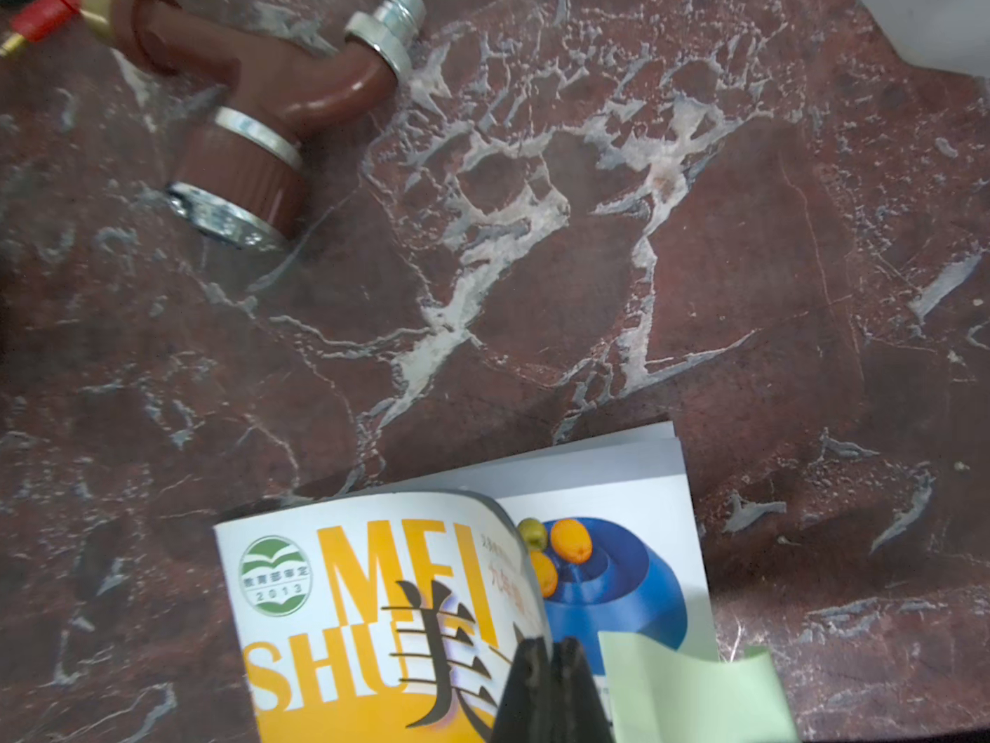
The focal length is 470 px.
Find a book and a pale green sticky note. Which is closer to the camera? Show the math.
Book: pixel (391, 588), depth ≈ 16.6 cm
Pale green sticky note: pixel (699, 716), depth ≈ 13.8 cm
Compare the depths: 13.8 < 16.6
Closer: pale green sticky note
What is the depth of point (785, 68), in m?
0.18
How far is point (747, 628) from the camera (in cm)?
18.7
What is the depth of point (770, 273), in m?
0.19
